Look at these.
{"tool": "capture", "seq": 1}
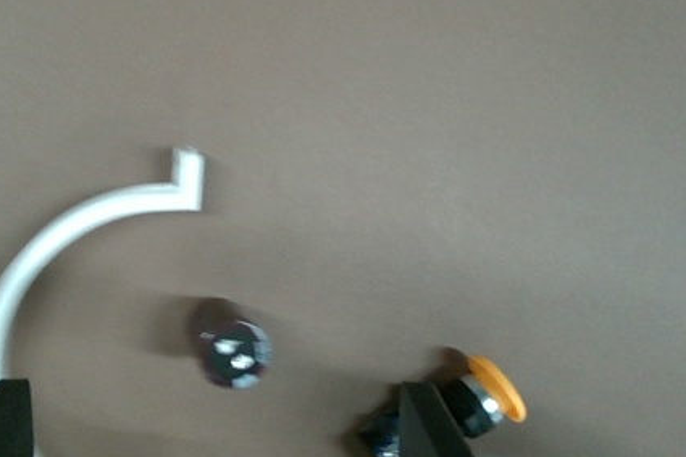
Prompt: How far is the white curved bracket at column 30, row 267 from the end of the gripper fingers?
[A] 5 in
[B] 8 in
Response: [A] 5 in

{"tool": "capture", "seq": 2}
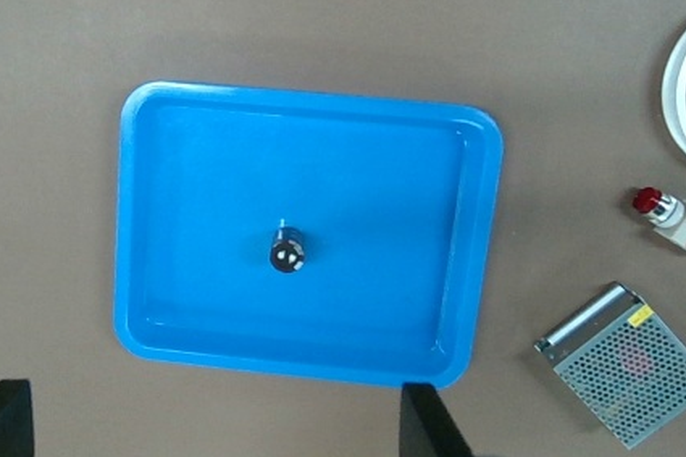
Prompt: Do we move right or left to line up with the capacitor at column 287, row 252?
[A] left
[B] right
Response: [B] right

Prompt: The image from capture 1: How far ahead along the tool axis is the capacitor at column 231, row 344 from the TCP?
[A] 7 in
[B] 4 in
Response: [B] 4 in

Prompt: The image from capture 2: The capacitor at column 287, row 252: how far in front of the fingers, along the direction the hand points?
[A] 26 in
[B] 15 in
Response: [B] 15 in

